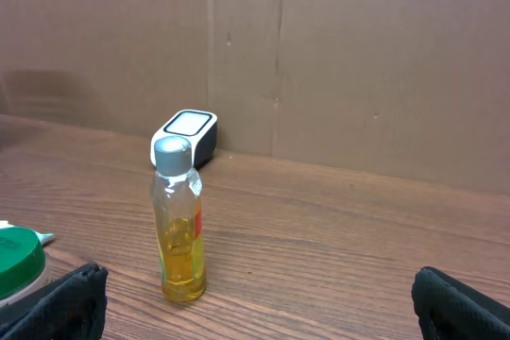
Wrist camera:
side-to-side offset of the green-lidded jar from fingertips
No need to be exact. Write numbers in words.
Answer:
Left nineteen centimetres
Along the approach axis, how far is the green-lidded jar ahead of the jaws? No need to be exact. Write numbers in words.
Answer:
Ten centimetres
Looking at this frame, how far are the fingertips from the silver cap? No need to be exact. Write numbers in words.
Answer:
Eighteen centimetres
